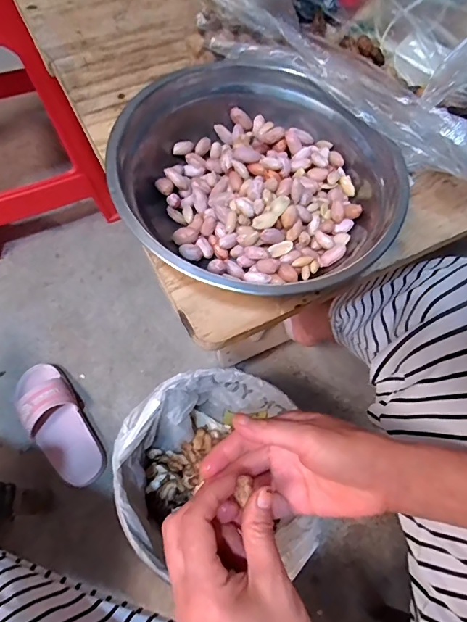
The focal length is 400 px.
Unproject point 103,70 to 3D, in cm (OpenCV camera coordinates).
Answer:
(-12.6, -23.2, 38.9)

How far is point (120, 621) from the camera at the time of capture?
38.9 cm

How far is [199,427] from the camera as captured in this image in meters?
0.655

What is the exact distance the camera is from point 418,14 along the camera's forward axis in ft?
1.274

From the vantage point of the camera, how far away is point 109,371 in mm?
813

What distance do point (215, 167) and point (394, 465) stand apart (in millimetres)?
257

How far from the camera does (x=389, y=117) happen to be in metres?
0.297

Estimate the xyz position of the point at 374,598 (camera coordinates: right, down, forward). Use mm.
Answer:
(242, 493, 691)

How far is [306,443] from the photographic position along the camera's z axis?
0.279 m

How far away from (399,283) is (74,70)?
0.379 metres

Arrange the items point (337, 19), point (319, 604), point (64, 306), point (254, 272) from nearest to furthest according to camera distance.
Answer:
1. point (254, 272)
2. point (337, 19)
3. point (319, 604)
4. point (64, 306)

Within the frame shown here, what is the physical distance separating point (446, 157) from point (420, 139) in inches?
0.90

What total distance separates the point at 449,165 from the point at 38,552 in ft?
2.544

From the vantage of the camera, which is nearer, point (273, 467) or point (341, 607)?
point (273, 467)

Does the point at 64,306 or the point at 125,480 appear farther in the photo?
the point at 64,306

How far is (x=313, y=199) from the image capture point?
1.029 feet

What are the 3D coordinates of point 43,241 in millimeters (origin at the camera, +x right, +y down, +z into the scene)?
(-442, -162, 936)

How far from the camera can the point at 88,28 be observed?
1.365 ft

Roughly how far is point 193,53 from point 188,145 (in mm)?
103

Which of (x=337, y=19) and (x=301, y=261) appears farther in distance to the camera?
(x=337, y=19)

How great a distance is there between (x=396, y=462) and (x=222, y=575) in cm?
13.2

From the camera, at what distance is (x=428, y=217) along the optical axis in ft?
1.127

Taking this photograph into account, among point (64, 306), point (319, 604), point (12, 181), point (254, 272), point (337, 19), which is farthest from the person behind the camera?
point (12, 181)
